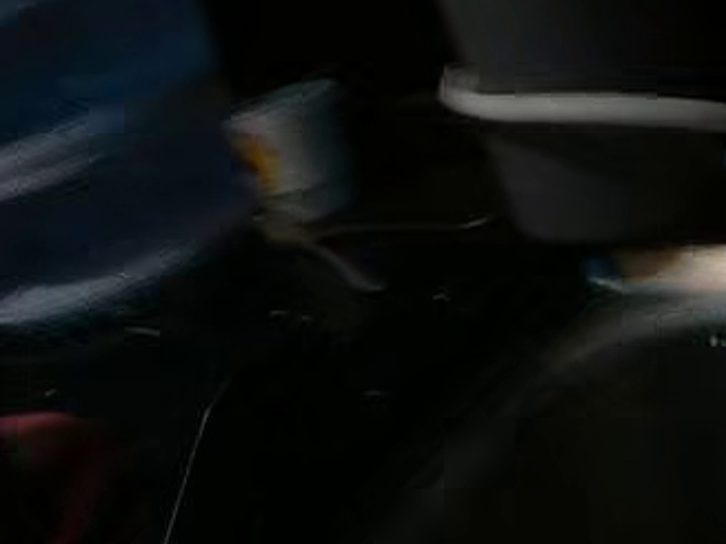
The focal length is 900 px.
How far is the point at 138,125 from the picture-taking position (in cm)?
59.9

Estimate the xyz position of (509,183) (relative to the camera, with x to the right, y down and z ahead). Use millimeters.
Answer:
(70, -43, 422)

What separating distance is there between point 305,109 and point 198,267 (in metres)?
0.129

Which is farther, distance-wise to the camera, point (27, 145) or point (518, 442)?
point (27, 145)

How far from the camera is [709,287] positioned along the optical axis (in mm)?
360

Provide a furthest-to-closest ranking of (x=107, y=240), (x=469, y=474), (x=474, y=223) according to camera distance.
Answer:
(x=107, y=240), (x=474, y=223), (x=469, y=474)

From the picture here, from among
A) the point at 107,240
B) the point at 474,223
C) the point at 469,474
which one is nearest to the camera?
the point at 469,474

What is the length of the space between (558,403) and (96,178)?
1.149ft

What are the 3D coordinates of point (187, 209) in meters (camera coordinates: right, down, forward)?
(-0.121, -0.044, 0.637)

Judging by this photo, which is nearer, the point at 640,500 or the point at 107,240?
the point at 640,500

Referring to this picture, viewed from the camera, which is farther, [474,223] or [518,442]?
[474,223]

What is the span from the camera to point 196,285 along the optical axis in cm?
59.0

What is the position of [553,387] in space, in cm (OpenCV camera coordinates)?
(8.3, 5.0, 38.6)

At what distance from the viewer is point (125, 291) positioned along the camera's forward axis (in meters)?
0.605

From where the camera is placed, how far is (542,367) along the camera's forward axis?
1.270 feet

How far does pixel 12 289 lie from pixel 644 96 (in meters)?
0.436

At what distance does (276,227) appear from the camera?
0.620 m

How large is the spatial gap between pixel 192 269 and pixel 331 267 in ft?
0.442

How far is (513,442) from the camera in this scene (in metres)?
0.382

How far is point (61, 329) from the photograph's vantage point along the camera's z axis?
0.608 meters

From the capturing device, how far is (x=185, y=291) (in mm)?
588

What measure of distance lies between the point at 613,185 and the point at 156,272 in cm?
32.8

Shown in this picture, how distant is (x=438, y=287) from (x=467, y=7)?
5.49 inches
